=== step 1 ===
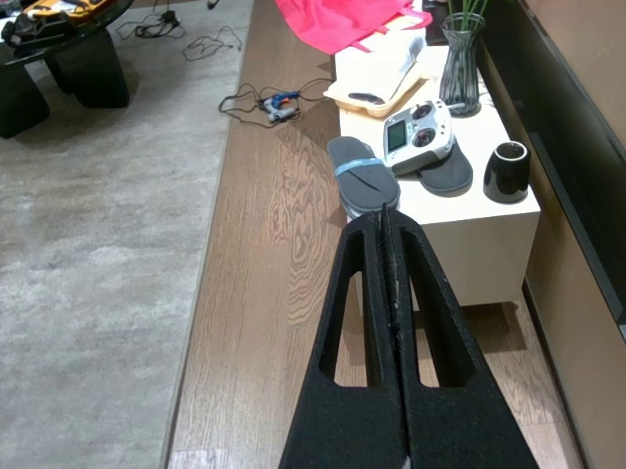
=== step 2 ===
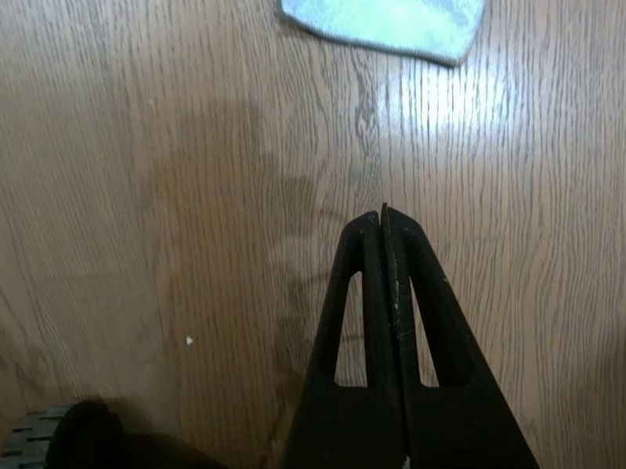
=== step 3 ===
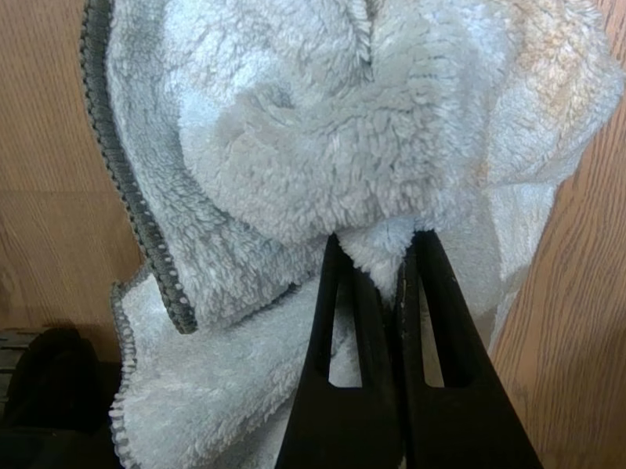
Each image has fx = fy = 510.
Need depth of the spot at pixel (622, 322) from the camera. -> 0.50 m
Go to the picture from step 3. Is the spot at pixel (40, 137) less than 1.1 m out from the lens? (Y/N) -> Y
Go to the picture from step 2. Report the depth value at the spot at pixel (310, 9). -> 0.46 m
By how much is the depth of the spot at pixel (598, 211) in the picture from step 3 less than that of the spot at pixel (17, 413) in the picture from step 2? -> 0.14 m
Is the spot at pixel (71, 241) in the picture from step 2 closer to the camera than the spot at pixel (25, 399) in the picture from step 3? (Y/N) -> N
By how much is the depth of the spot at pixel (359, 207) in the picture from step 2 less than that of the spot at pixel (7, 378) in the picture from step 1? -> 0.85 m
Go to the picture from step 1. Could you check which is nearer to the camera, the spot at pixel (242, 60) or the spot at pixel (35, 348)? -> the spot at pixel (35, 348)
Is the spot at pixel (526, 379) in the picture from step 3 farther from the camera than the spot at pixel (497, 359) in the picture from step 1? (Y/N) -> N
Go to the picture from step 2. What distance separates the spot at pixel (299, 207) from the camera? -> 0.51 m
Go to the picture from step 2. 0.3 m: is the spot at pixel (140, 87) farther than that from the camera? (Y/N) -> Y
